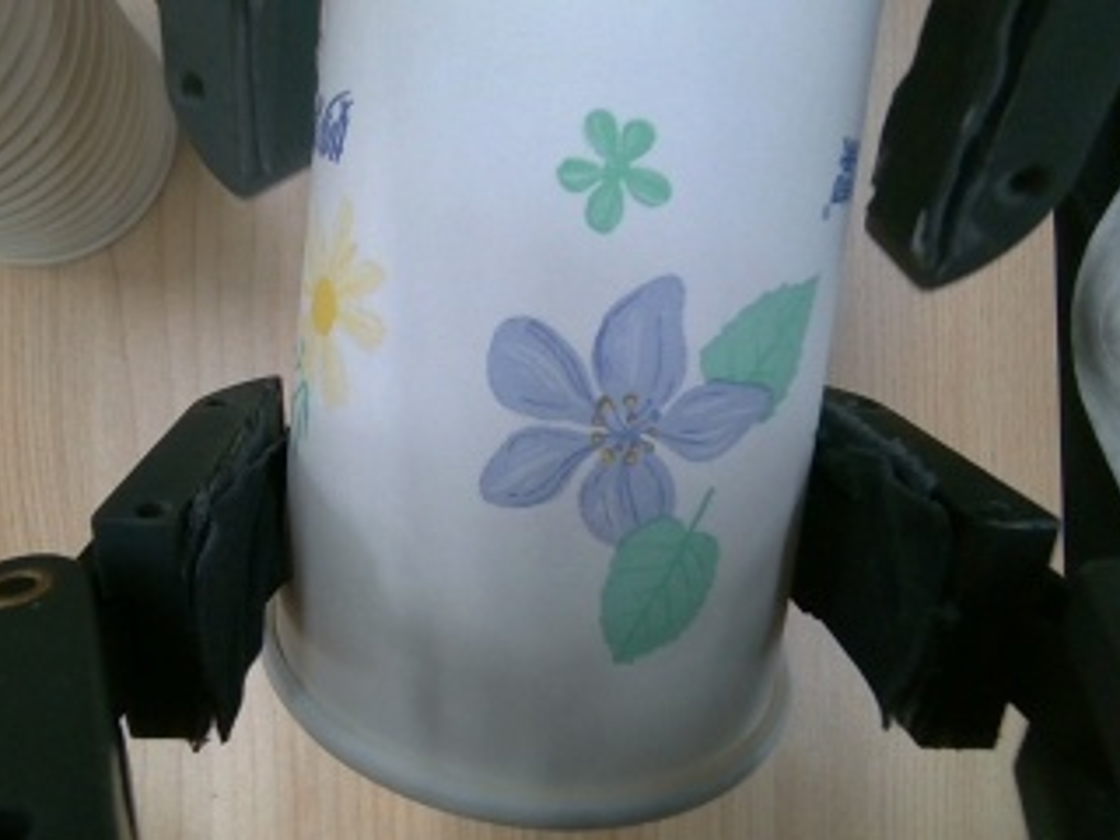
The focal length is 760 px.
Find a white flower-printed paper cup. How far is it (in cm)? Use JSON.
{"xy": [582, 166], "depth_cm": 6.2}
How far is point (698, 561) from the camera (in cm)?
7.3
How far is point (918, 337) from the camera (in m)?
0.20
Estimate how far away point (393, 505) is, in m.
0.07
